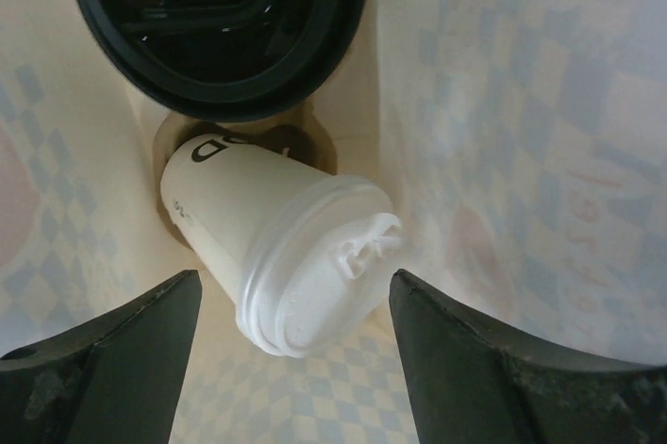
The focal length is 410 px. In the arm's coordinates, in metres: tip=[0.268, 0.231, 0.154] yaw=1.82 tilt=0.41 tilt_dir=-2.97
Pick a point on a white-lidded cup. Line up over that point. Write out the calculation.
White-lidded cup: at (290, 227)
Going straight down, the gripper lands at: (291, 244)
Error right in the picture ≈ 0.000 m
Error up in the picture ≈ 0.006 m
Picture right, in the arm's axes = (cos(yaw), sin(yaw)) = (cos(1.82), sin(1.82)) = (-0.247, 0.969)
Picture up, in the arm's axes = (-sin(yaw), cos(yaw)) = (-0.969, -0.247)
Move = error right × picture right + error up × picture up = 0.000 × (-0.247, 0.969) + 0.006 × (-0.969, -0.247) = (-0.006, -0.001) m
Goal = tip + move = (0.268, 0.231) + (-0.006, -0.001) = (0.262, 0.230) m
Length of the move = √((-0.006)² + (-0.001)²) = 0.006 m
Lined up before moving (within 0.02 m)? 0.006 < 0.02, so yes
